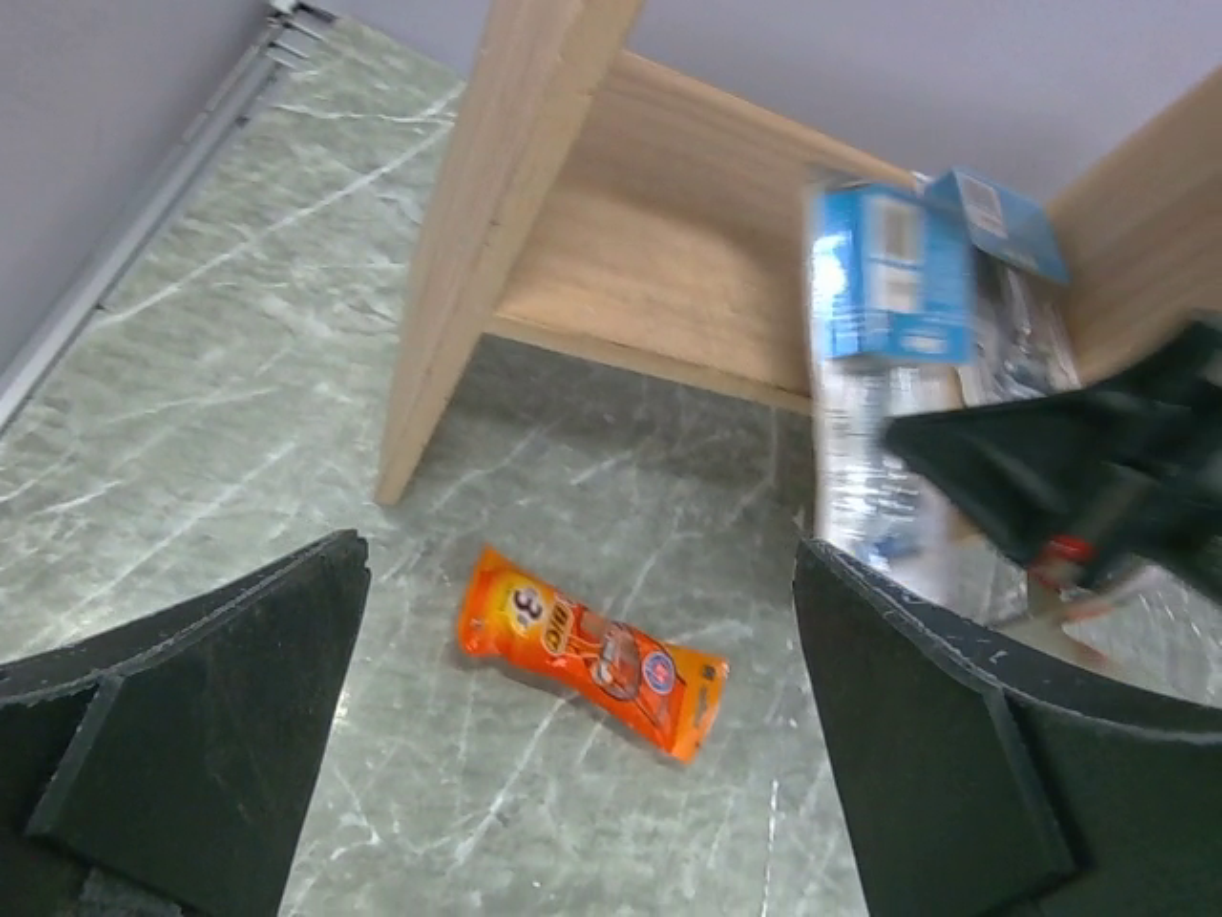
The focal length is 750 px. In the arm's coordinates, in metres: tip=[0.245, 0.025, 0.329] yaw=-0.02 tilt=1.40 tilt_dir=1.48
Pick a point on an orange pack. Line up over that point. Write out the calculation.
Orange pack: at (659, 686)
Spot straight below the gripper: (356, 752)
Gap right in the image ≈ 0.174 m
Gap up in the image ≈ 0.049 m
Image right, in the arm's axes = (cos(yaw), sin(yaw)) = (cos(-0.02), sin(-0.02)) = (1.000, -0.020)
Image up, in the arm's axes = (-sin(yaw), cos(yaw)) = (0.020, 1.000)
Move = gap right × image right + gap up × image up = 0.174 × (1.000, -0.020) + 0.049 × (0.020, 1.000) = (0.175, 0.046) m
Target = tip + move = (0.245, 0.025) + (0.175, 0.046) = (0.420, 0.071) m
Distance to move = √(0.175² + 0.046²) = 0.181 m
Lined up already (within 0.02 m)? 0.181 ≥ 0.02, so no
